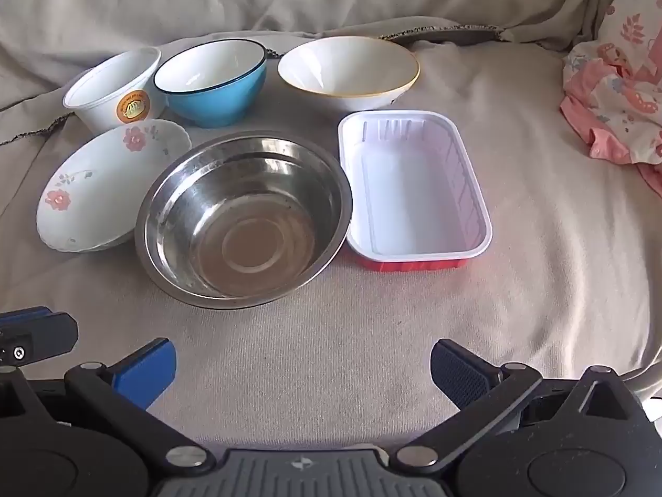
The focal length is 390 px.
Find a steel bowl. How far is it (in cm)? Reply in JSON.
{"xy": [245, 218], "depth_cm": 35.1}
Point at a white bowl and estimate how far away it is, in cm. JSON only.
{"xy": [345, 73], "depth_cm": 43.6}
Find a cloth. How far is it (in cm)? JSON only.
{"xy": [625, 125], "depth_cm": 35.2}
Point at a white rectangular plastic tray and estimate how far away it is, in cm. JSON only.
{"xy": [418, 201], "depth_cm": 34.0}
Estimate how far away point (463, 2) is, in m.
0.536
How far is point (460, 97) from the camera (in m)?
0.429
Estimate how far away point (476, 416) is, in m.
0.066
